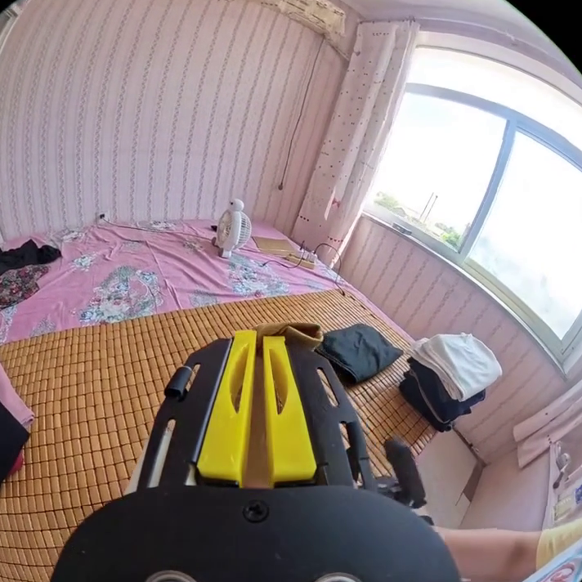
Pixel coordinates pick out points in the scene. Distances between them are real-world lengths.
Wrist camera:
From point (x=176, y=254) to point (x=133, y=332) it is 62cm.
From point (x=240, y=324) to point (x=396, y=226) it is 153cm.
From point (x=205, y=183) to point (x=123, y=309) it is 133cm.
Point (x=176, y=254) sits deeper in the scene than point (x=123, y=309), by 44cm.
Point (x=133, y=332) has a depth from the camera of 63cm.
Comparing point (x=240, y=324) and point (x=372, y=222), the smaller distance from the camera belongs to point (x=240, y=324).
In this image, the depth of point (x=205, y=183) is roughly 166cm.
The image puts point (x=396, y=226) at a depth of 175cm.
